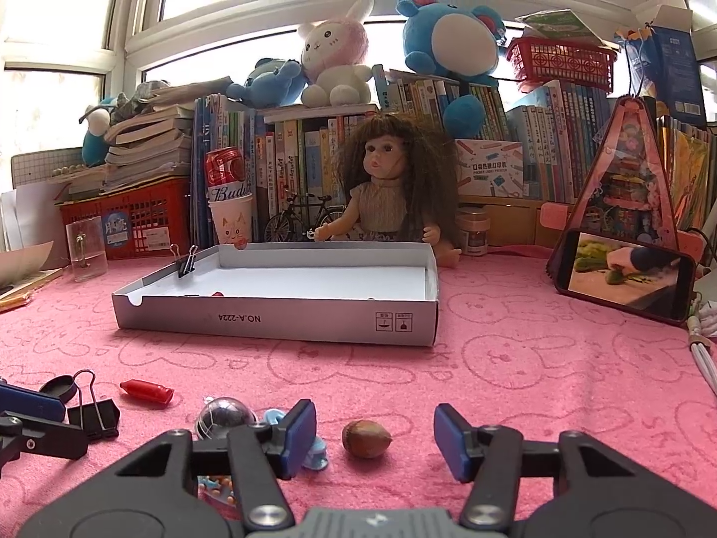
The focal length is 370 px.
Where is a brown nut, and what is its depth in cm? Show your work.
Position in the image: (367, 439)
Edges: (341, 439), (392, 439)
Apparent size = 392 − 341 = 51 px
Physical size ≈ 2.3 cm
Depth = focal length × physical size / apparent size = 370 × 2.3 / 51 = 16.7 cm
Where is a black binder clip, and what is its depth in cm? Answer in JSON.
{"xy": [185, 265], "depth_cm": 41.5}
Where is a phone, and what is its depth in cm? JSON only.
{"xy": [628, 281], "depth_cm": 34.6}
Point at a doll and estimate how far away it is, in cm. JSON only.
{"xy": [388, 185], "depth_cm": 52.2}
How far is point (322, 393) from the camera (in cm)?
22.4
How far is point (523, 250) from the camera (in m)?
0.581
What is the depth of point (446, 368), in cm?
25.2
